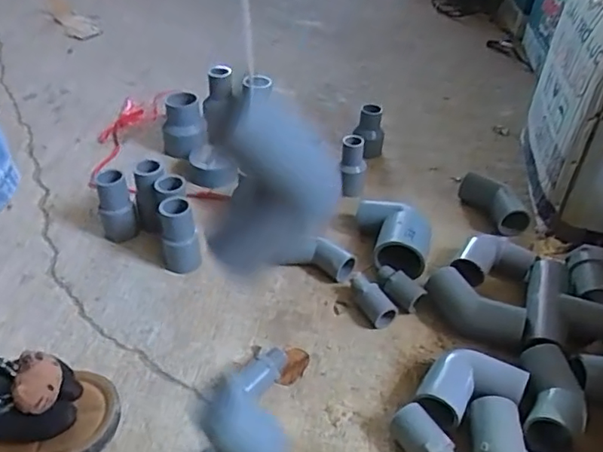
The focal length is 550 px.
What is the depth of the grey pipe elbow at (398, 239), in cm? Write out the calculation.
Edges: (396, 202), (396, 270)
True size ≈ 7.9 cm
Size in the image = 270 − 202 = 68 px
Distance from the camera = focal length × true size ÷ size in the image = 550 × 7.9 ÷ 68 = 63.9 cm
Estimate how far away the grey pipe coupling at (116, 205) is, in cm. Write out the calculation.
Edges: (105, 170), (125, 241)
True size ≈ 8.6 cm
Size in the image = √((125 − 105)² + (241 − 170)²) = 74 px
Distance from the camera = focal length × true size ÷ size in the image = 550 × 8.6 ÷ 74 = 63.9 cm
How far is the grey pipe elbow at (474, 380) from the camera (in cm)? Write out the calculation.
Edges: (430, 367), (518, 404)
True size ≈ 8.4 cm
Size in the image = √((518 − 430)² + (404 − 367)²) = 95 px
Distance from the camera = focal length × true size ÷ size in the image = 550 × 8.4 ÷ 95 = 48.6 cm
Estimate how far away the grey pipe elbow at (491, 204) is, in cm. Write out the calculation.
Edges: (464, 176), (525, 229)
True size ≈ 10.3 cm
Size in the image = √((525 − 464)² + (229 − 176)²) = 81 px
Distance from the camera = focal length × true size ÷ size in the image = 550 × 10.3 ÷ 81 = 69.9 cm
